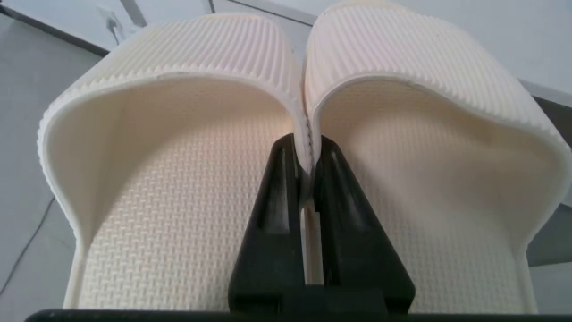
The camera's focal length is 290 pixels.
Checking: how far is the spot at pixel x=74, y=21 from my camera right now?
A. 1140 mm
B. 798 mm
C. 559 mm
B
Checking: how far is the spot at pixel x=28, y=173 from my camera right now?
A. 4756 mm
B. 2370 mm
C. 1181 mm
C
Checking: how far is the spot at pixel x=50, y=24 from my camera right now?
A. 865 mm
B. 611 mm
A
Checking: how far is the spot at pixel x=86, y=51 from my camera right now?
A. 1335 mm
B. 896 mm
B
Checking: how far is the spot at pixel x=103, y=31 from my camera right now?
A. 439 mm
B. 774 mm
B
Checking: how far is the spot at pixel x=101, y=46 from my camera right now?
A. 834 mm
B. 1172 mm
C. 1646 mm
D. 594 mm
A
